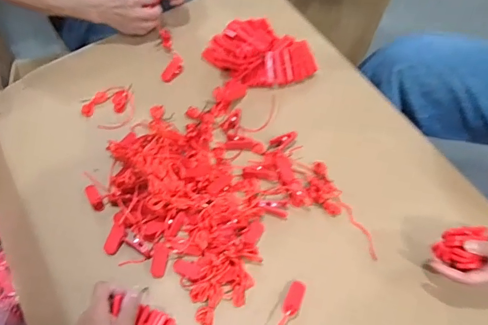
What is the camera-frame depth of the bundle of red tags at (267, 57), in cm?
72.0
